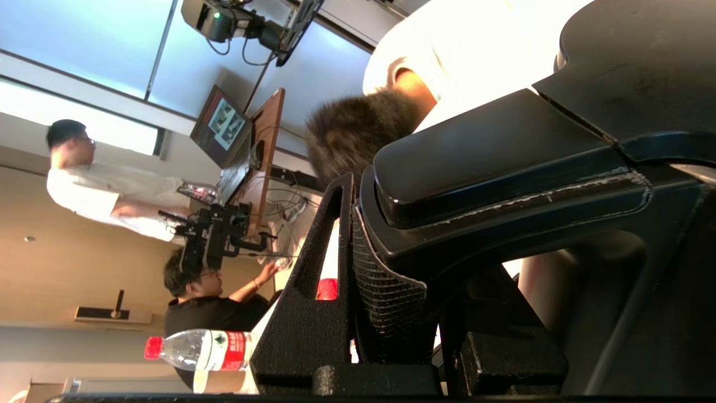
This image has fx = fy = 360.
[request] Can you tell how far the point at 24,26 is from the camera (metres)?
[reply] Approximately 1.221 m.
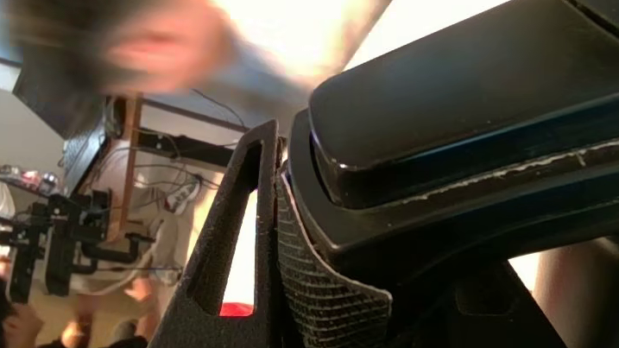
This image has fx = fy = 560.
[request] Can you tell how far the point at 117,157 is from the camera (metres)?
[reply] Approximately 1.166 m.
